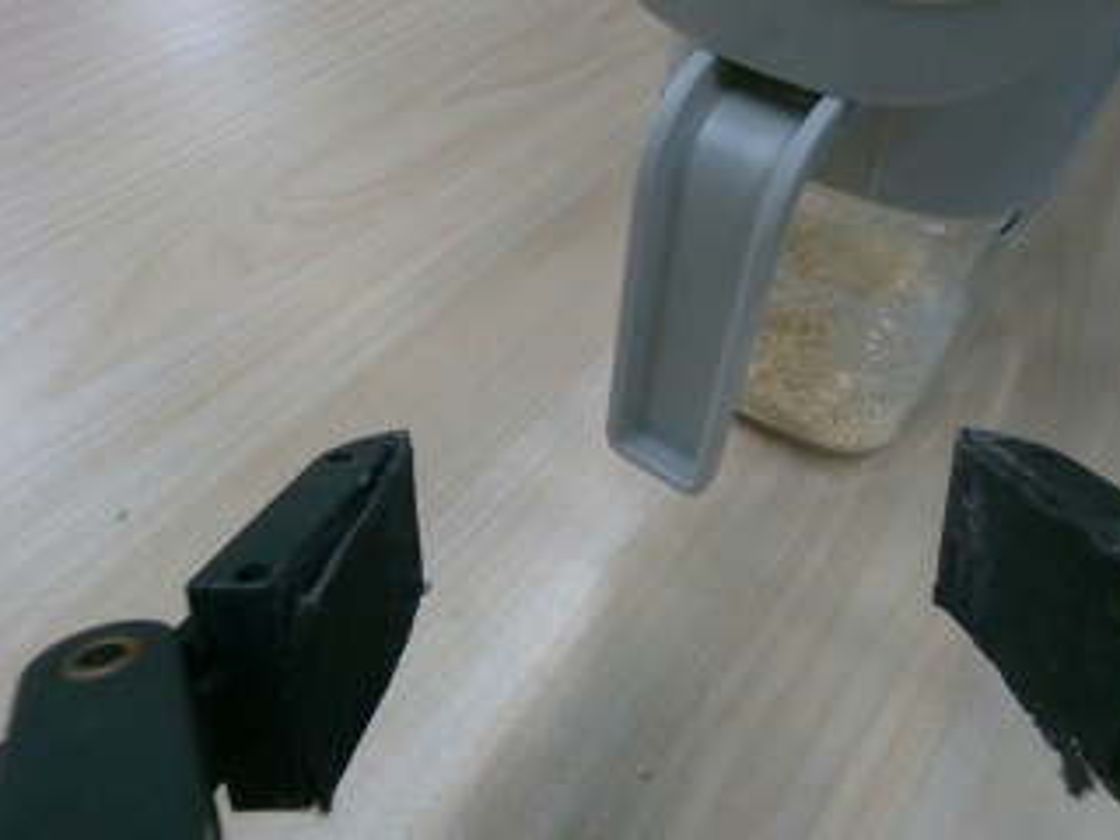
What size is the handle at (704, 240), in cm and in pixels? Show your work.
Physical size ≈ 6.7 cm
Endpoints: (628, 455), (762, 79)
Size in pixels = √((762 - 628)² + (455 - 79)²) = 399 px
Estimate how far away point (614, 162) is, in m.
0.248
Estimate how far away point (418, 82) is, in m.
0.273
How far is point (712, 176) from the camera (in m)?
0.105
